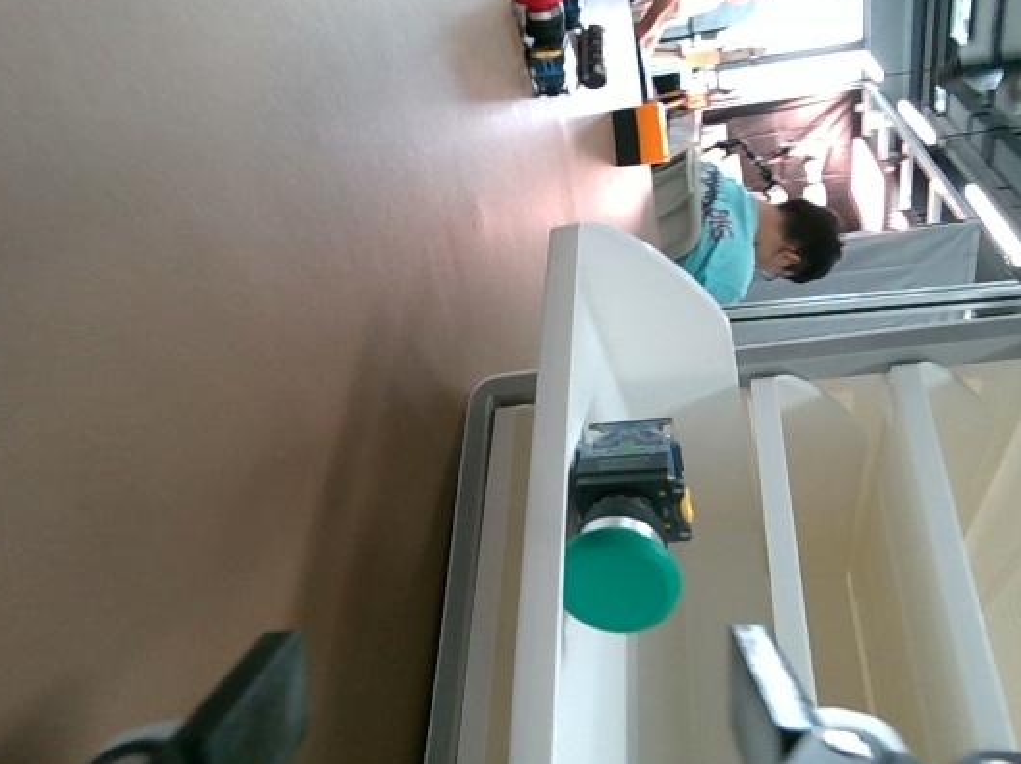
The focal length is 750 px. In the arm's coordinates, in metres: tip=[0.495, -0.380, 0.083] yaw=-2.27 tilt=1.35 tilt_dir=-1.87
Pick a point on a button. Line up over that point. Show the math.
Button: at (621, 570)
Spot straight below the gripper: (171, 645)
Gap right in the picture ≈ 0.065 m
Gap up in the picture ≈ 0.017 m
Picture right, in the arm's axes = (cos(yaw), sin(yaw)) = (cos(-2.27), sin(-2.27)) = (-0.644, -0.765)
Picture up, in the arm's axes = (-sin(yaw), cos(yaw)) = (0.765, -0.644)
Move = gap right × picture right + gap up × picture up = 0.065 × (-0.644, -0.765) + 0.017 × (0.765, -0.644) = (-0.029, -0.061) m
Target = tip + move = (0.495, -0.380) + (-0.029, -0.061) = (0.466, -0.441) m
Distance to move = √((-0.029)² + (-0.061)²) = 0.068 m
Lined up before the move (within 0.02 m)? 0.068 ≥ 0.02, so no
